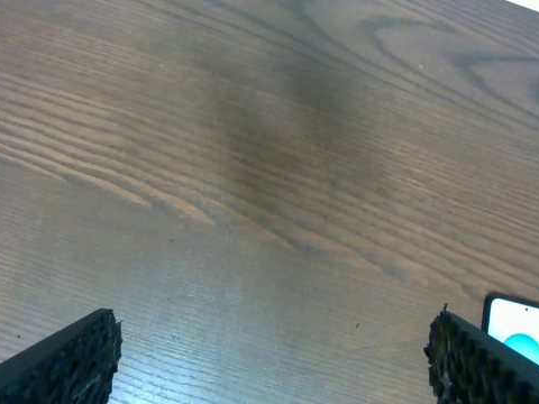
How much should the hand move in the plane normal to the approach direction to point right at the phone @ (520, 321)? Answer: The in-plane displacement from the gripper axis to the phone @ (520, 321) amounts to 229 mm to the right and 178 mm down.
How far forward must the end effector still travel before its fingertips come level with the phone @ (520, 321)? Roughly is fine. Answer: The remaining forward travel before the fingers are even with the phone @ (520, 321) is 186 mm.
